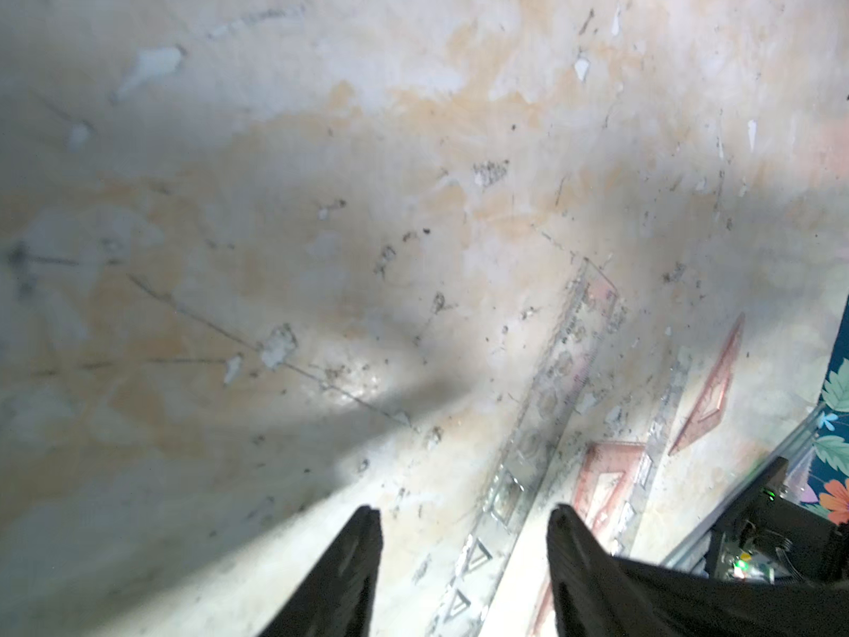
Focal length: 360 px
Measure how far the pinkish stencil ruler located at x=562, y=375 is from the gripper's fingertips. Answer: 0.081 m
